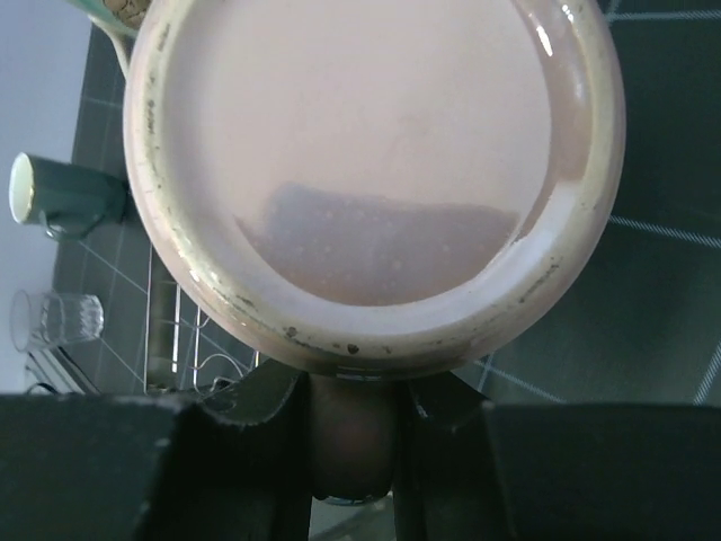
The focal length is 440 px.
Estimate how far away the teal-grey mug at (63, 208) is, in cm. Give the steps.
Real size: about 9.6 cm
Endpoints: (56, 239), (74, 164)
Apparent size = sqrt((74 - 56)^2 + (239 - 164)^2) = 77 px
Distance from the camera = focal length * real size / apparent size = 440 * 9.6 / 77 = 54.9 cm
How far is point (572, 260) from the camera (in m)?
0.073
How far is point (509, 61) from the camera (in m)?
0.075
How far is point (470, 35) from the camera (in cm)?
7.5
